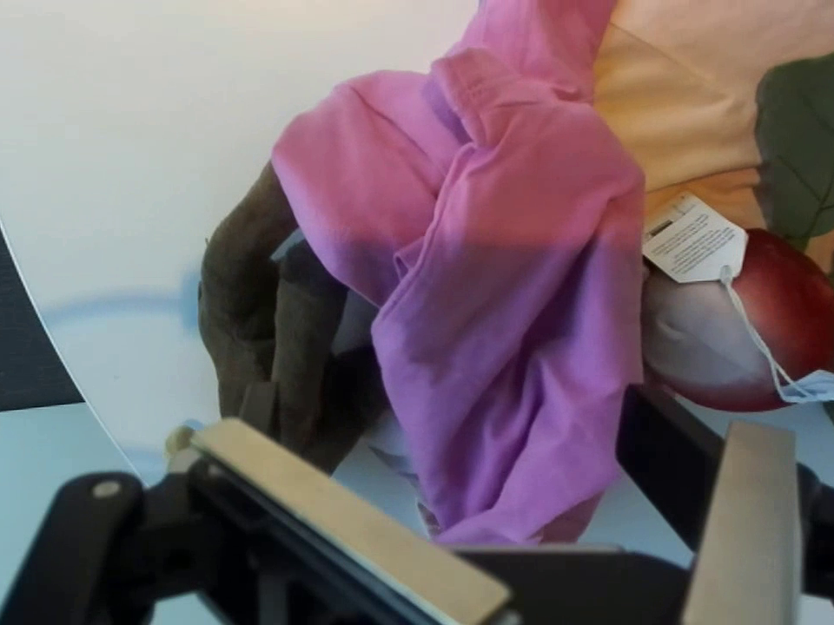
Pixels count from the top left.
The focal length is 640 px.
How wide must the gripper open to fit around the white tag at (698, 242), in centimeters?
~4.3 cm

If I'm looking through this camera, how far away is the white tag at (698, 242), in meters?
~0.267 m

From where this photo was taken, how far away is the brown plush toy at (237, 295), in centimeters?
~27.0 cm

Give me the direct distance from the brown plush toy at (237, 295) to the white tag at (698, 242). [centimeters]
~19.5 cm

